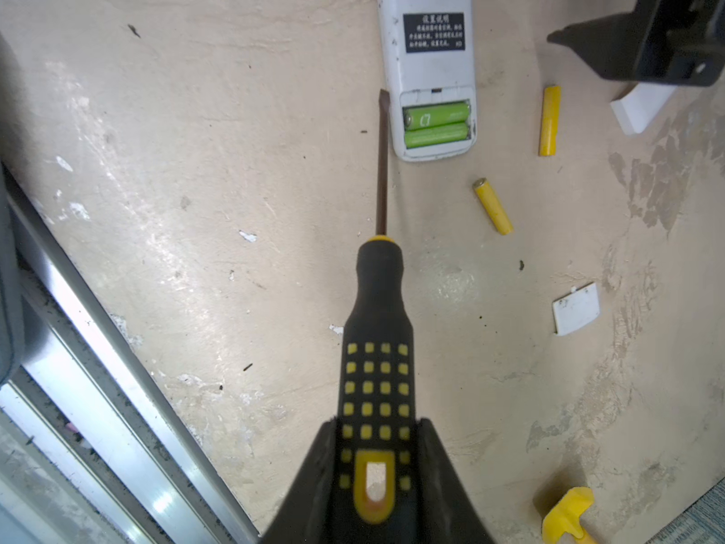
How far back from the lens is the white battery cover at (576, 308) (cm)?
Approximately 26.7 centimetres.
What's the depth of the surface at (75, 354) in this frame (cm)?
It's roughly 17.5 centimetres from the lens.
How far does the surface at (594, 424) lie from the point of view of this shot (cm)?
The surface at (594, 424) sits about 32.6 centimetres away.
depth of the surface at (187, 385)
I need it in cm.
Around 19.3 centimetres.
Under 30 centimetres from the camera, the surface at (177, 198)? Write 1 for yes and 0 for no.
1
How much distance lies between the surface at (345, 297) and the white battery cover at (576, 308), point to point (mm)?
My estimate is 212 millimetres.
